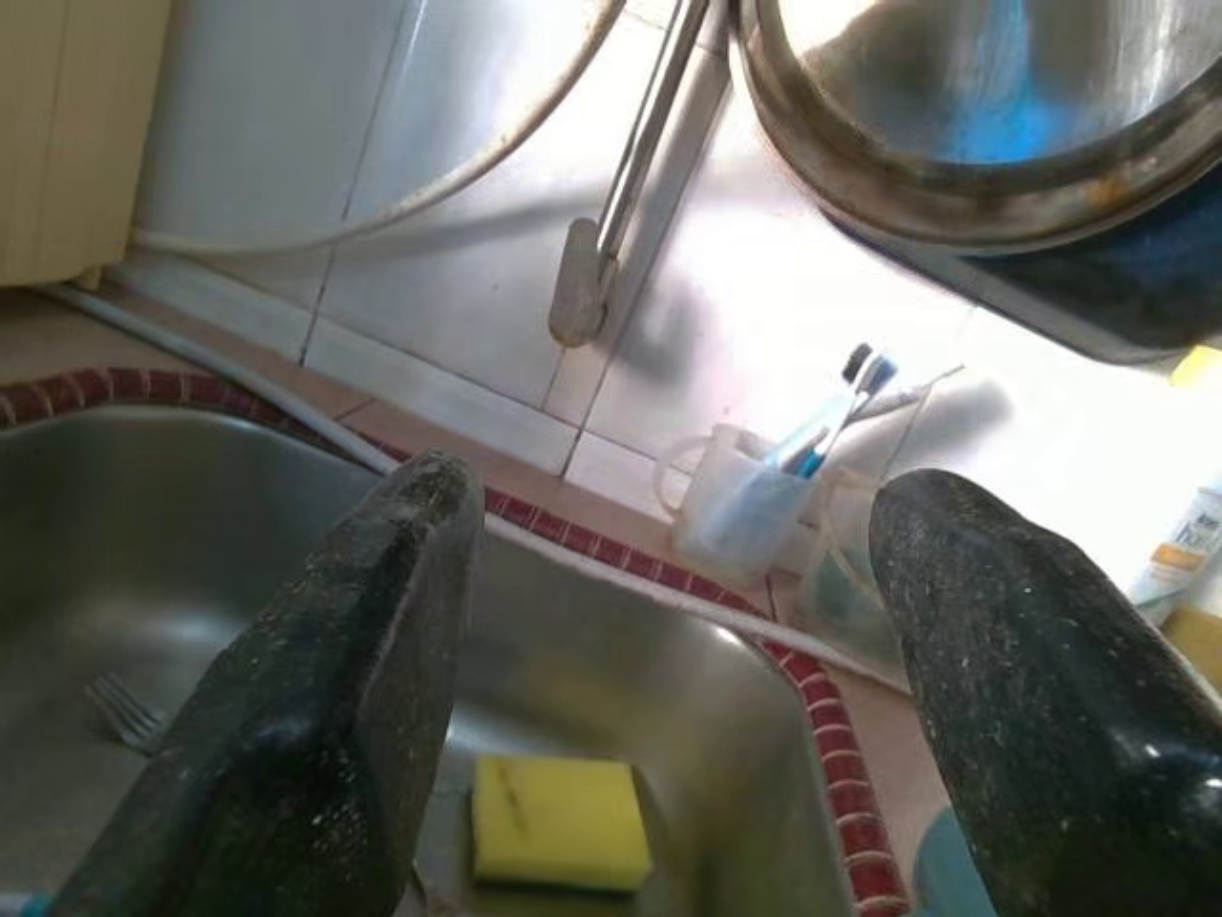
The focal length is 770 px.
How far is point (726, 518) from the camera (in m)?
0.45
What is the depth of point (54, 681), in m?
0.39
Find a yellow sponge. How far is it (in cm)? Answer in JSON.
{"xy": [558, 820], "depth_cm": 41.7}
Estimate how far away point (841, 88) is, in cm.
38.3
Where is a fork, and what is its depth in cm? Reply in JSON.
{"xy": [138, 725], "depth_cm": 39.6}
